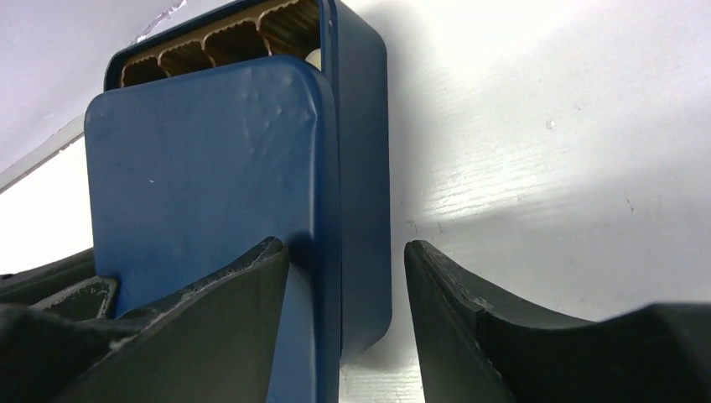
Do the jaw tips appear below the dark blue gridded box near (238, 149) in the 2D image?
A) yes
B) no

A)

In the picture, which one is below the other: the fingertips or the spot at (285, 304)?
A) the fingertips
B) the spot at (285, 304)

B)

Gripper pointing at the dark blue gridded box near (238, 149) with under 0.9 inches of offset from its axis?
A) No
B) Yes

A)

